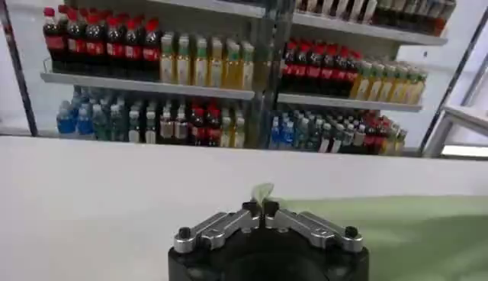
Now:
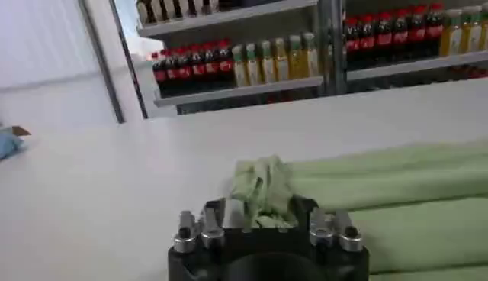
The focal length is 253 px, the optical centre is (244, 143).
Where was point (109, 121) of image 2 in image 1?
out of view
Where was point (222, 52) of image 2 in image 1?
[149, 37]
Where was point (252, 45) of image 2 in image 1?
[186, 40]
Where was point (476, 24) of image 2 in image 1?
[378, 79]
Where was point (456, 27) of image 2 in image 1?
[365, 77]
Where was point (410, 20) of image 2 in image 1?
[335, 61]
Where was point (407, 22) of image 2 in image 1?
[333, 61]
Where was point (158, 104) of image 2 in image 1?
[46, 78]
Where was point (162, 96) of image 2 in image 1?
[55, 70]
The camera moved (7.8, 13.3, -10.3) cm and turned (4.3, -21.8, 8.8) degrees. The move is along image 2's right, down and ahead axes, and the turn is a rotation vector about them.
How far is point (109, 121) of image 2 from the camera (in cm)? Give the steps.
In image 1: out of view, so can't triangulate
Depth by eye: about 209.1 cm
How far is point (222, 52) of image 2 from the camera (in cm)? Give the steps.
In image 1: (149, 37)
Lens distortion: small
With the camera's turn undone = (149, 37) rotated by (-4.3, 21.8, -8.8) degrees = (238, 73)
Parallax in y = 73 - 52 = 21 px
Pixels from centre = 73 - 143 = -70 px
Depth = (focal length * move down - pixels from centre * move ahead) / parallax = (253 * 13.3 - (-70) * (-10.3)) / 21 = (3364.9 - 721) / 21 = 2643.9 / 21 = 125.9 cm
